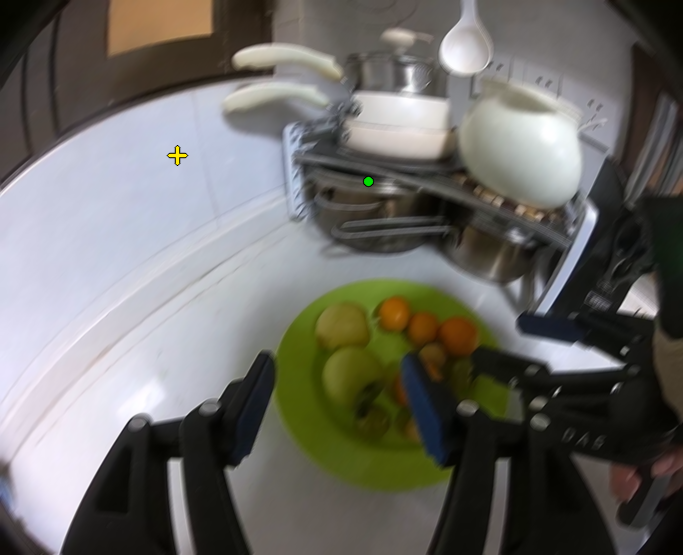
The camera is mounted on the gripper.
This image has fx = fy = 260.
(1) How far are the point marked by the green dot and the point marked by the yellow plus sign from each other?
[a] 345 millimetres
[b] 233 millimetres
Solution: [b]
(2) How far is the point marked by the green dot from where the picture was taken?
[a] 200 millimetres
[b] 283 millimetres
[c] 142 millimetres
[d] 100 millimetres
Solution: [b]
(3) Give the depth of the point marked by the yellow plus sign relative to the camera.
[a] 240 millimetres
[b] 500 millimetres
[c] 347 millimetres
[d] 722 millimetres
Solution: [a]
